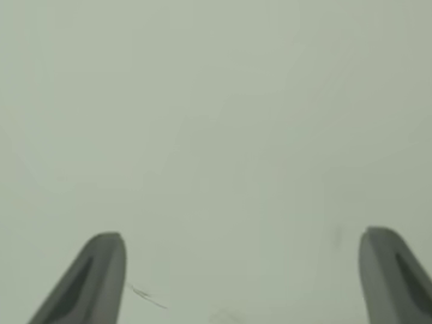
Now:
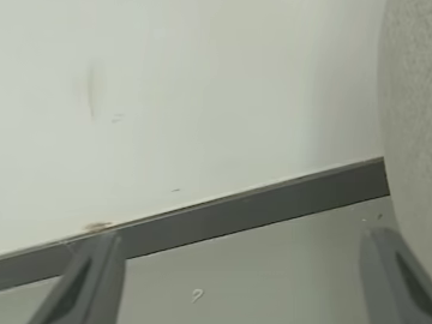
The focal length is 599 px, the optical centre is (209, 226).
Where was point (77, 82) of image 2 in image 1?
[328, 233]
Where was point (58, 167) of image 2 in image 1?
[300, 289]
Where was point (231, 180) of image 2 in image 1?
hidden
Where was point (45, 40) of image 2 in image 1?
[312, 206]
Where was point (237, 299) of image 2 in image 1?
out of view
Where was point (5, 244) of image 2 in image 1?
out of view
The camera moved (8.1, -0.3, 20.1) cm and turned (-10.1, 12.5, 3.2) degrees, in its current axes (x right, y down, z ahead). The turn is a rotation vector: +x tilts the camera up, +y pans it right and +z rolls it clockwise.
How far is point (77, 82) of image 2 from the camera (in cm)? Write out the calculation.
Same point in image 1: (328, 233)
Lens distortion: small
With the camera's turn undone = (328, 233) rotated by (10.1, -12.5, -3.2) degrees = (193, 124)
Parallax in x = 193 − 77 = 116 px
Pixels from centre = 193 − 209 = -16 px
Depth = (focal length × move right − pixels from centre × move ahead) / parallax = (599 × 8.1 − (-16) × 20.1) / 116 = (4851.9 − (-321.6)) / 116 = 5173.5 / 116 = 44.6 cm
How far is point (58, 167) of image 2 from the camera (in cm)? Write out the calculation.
Same point in image 1: (300, 289)
Lens distortion: small
With the camera's turn undone = (300, 289) rotated by (10.1, -12.5, -3.2) degrees = (169, 181)
Parallax in x = 169 − 58 = 111 px
Pixels from centre = 169 − 209 = -40 px
Depth = (focal length × move right − pixels from centre × move ahead) / parallax = (599 × 8.1 − (-40) × 20.1) / 111 = (4851.9 − (-804)) / 111 = 5655.9 / 111 = 51.0 cm
